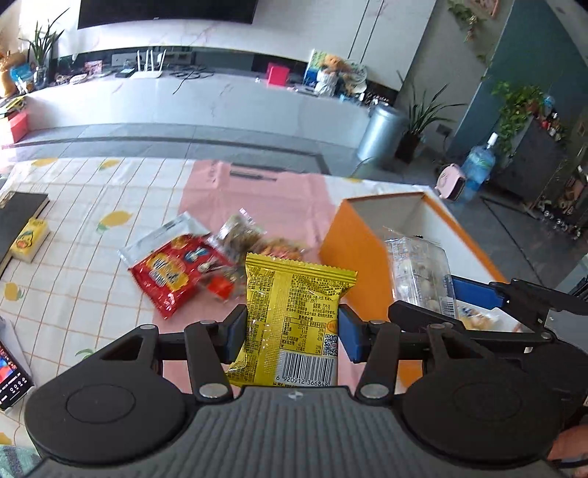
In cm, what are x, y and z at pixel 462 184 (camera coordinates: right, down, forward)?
(115.9, -42.4, 160.5)

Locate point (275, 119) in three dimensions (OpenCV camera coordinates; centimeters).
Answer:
(-12.3, -81.2, 162.1)

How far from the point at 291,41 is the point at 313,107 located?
50.1cm

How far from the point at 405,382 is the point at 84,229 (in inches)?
21.23

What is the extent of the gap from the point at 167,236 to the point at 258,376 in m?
0.317

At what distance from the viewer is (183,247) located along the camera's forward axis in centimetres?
35.6

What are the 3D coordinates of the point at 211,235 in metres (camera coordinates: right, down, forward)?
(-0.130, -0.017, 0.418)

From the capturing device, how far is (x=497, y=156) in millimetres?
2047

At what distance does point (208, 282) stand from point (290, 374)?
0.218 metres

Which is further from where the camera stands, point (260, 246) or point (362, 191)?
point (362, 191)

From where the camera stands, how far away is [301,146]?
5.425ft

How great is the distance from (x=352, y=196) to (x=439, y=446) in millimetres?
595

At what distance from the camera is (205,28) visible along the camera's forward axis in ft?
4.160

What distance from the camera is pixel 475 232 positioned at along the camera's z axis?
154.9cm

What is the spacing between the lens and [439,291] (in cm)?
18.1

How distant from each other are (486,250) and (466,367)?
1.818 meters

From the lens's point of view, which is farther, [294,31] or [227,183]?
[294,31]

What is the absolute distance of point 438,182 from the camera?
179.9cm

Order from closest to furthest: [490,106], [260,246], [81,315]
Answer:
[81,315] < [260,246] < [490,106]

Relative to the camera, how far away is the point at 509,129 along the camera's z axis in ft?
6.049

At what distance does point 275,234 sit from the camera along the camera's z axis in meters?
0.452

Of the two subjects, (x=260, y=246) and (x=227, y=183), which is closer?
(x=260, y=246)

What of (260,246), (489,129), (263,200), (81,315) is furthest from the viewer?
(489,129)
